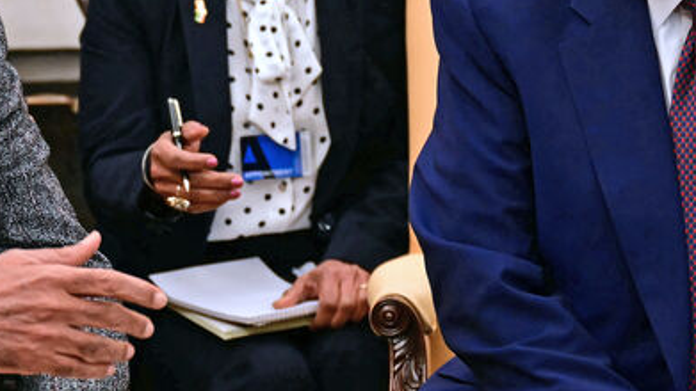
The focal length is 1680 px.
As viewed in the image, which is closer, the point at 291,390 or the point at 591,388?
the point at 591,388

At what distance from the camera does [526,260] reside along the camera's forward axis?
6.99ft

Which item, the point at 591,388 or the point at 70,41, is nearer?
the point at 591,388

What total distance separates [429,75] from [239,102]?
0.35 m

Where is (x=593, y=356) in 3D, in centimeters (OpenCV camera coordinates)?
(30, 20, 209)

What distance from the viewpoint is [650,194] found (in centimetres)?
209

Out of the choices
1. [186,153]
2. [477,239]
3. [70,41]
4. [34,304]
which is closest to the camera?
[34,304]

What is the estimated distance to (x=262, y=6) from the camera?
3.05 metres

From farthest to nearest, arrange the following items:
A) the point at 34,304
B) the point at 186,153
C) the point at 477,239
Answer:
the point at 186,153 > the point at 477,239 > the point at 34,304

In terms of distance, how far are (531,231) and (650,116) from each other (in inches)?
8.4

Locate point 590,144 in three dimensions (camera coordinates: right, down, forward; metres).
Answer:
(0.30, -0.06, 2.11)

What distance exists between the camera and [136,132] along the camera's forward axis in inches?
116

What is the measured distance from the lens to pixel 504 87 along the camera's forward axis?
2.18 m

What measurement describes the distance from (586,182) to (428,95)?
36.0 inches

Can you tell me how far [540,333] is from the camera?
206cm

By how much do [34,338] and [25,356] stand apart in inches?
0.9

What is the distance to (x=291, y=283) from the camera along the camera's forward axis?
9.68 feet

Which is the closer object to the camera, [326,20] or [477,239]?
[477,239]

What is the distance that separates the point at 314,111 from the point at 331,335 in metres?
0.44

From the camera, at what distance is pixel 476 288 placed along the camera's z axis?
6.84 ft

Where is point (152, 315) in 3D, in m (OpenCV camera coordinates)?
(-0.35, 0.21, 2.96)

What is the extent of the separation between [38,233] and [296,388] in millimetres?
670

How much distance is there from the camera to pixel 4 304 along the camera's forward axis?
179cm
